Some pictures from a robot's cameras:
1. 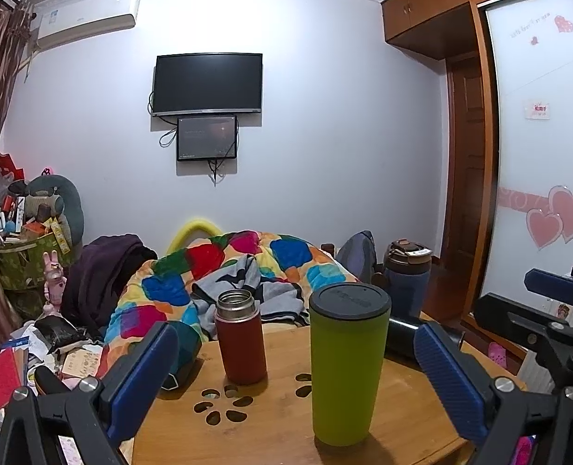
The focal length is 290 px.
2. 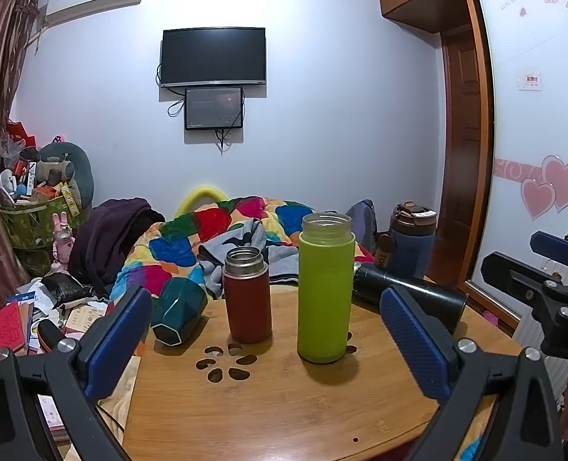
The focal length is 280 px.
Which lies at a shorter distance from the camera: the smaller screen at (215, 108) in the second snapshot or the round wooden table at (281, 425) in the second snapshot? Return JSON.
{"value": "round wooden table"}
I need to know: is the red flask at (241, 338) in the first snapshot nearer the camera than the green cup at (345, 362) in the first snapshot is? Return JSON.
{"value": false}
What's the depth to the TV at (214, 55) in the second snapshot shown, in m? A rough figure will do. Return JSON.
{"value_m": 1.6}
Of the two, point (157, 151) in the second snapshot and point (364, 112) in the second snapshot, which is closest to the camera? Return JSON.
{"value": "point (157, 151) in the second snapshot"}
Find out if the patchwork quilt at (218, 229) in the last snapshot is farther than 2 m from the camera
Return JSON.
{"value": false}
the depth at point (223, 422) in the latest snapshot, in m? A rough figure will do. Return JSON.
{"value_m": 0.2}
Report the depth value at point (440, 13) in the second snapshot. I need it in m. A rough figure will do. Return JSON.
{"value_m": 1.5}
